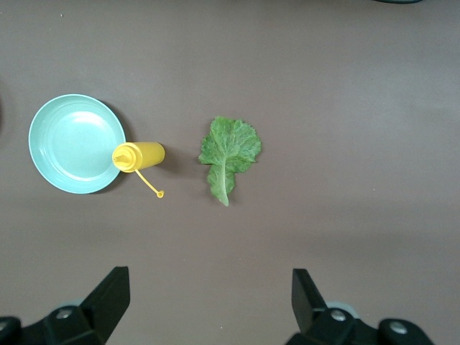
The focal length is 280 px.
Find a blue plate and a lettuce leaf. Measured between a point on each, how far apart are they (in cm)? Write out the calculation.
Blue plate: at (75, 133), depth ≈ 56.7 cm
Lettuce leaf: at (231, 147), depth ≈ 54.9 cm
Difference in the image plane ≈ 32.0 cm
Depth difference = 56.7 - 54.9 = 1.8 cm
Straight-line distance = √(difference in the image plane² + depth difference²) = √(32.0² + 1.8²) = 32.1 cm
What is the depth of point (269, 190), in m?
0.578
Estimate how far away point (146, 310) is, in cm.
62.4
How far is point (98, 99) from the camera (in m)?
0.563
